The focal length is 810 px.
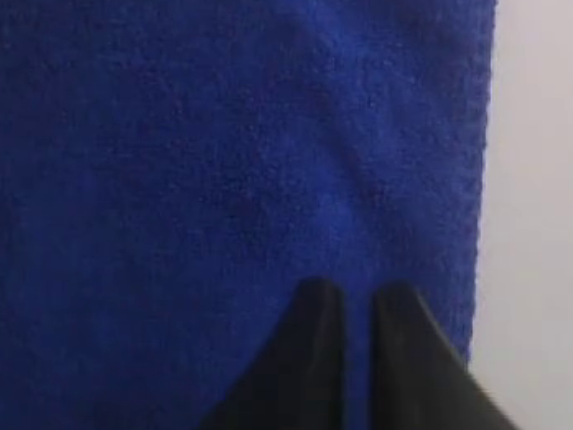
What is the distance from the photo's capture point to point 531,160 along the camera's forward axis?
170mm

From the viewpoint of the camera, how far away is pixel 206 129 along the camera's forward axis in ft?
0.52

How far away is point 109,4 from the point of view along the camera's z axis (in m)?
0.15

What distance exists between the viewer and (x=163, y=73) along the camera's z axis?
0.513ft

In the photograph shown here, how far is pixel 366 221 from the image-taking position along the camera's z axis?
163mm

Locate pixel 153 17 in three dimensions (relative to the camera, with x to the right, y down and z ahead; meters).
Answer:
(-0.025, -0.038, 0.156)

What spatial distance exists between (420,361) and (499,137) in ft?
0.29

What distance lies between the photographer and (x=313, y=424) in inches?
3.25

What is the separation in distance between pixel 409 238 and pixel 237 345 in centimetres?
3.9

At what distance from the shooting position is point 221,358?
0.16 meters

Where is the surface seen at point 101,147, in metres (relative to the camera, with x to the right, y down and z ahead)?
(-0.034, -0.013, 0.155)

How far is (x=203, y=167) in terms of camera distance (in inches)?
6.22

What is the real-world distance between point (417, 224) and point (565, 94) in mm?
45

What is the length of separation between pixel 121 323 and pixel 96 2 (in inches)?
2.37

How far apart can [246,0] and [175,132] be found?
30 mm

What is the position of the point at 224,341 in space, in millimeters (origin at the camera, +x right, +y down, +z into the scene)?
(-11, 24, 159)

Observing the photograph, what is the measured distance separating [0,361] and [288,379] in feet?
0.27

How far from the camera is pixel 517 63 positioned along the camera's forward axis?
16.9 cm
